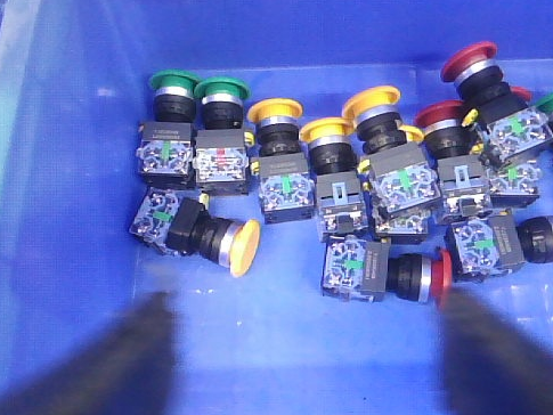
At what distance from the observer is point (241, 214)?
38.2 centimetres

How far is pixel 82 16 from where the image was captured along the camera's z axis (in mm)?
304

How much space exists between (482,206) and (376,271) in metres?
0.08

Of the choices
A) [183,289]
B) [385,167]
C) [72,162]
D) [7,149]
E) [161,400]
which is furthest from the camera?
[183,289]

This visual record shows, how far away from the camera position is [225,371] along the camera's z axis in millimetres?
351

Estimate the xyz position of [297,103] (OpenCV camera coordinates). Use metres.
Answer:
(0.014, -0.070, 0.376)

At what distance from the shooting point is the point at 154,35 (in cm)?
37.8

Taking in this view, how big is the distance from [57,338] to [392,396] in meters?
0.19

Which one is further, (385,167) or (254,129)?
(254,129)

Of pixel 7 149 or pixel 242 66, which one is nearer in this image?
pixel 7 149

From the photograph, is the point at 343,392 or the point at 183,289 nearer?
the point at 343,392

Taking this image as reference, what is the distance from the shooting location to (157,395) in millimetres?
108

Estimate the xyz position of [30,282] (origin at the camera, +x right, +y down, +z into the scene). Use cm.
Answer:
(-10.5, 3.2, 24.6)

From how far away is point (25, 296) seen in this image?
0.792ft

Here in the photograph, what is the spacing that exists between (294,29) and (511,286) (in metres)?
0.22

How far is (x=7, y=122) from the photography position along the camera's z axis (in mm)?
237

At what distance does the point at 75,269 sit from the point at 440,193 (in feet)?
0.72

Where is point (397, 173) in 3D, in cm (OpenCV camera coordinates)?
(7.2, -2.0, 32.9)

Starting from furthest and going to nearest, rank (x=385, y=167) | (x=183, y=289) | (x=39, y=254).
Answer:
(x=183, y=289)
(x=385, y=167)
(x=39, y=254)

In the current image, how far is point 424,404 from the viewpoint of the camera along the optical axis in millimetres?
336

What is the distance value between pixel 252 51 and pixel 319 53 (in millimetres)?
49

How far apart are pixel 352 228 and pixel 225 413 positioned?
5.36 inches

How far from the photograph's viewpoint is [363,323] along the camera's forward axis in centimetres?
35.5
